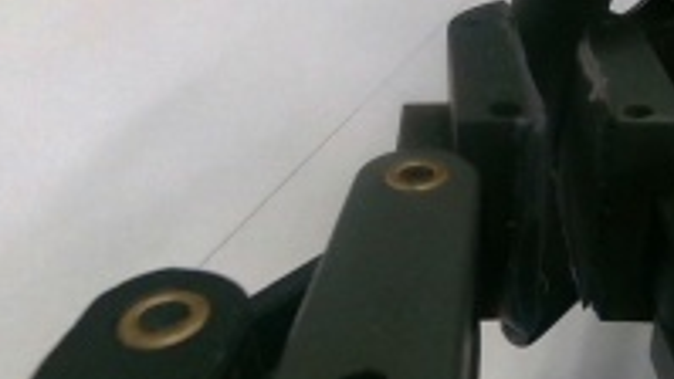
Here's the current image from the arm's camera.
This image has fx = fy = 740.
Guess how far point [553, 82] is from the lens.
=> 100 millimetres.
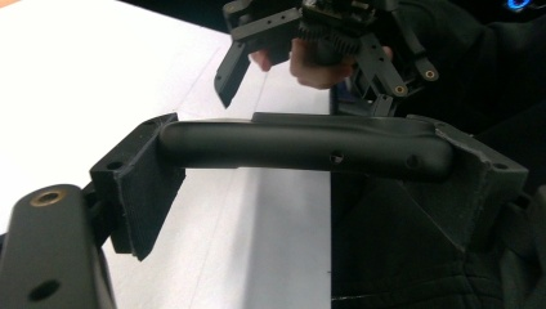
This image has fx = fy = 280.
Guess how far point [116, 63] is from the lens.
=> 381 millimetres.
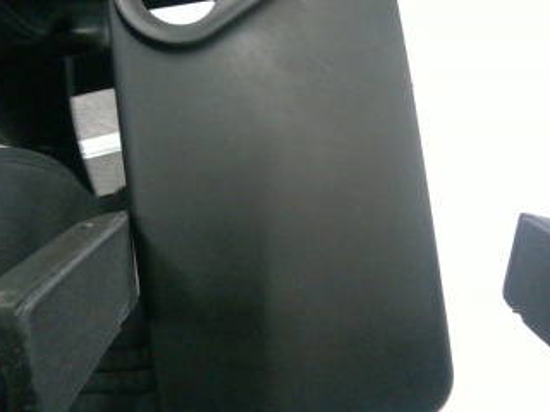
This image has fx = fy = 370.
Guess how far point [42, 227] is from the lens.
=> 238 millimetres.
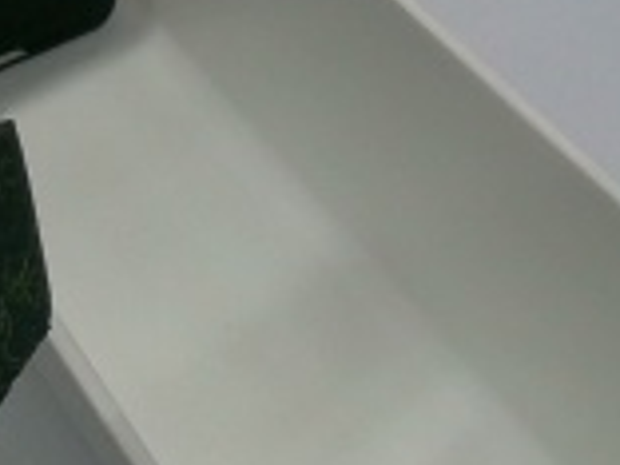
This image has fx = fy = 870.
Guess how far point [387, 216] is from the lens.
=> 224 millimetres.
